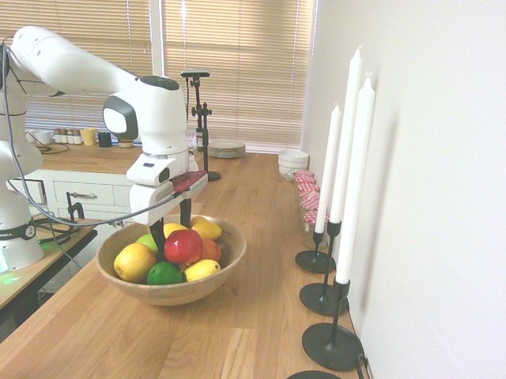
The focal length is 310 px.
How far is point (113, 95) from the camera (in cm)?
58.4
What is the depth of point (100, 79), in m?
0.702
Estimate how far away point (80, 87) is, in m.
0.692
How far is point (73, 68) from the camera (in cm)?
66.2
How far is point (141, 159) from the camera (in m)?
0.587
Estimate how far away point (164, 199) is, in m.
0.606
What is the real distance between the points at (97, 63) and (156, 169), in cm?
32.5
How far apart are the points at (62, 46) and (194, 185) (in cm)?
40.5
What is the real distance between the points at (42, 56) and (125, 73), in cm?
16.1
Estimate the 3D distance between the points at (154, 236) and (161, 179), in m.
0.144
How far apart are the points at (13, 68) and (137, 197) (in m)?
0.473
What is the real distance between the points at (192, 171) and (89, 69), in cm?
31.7
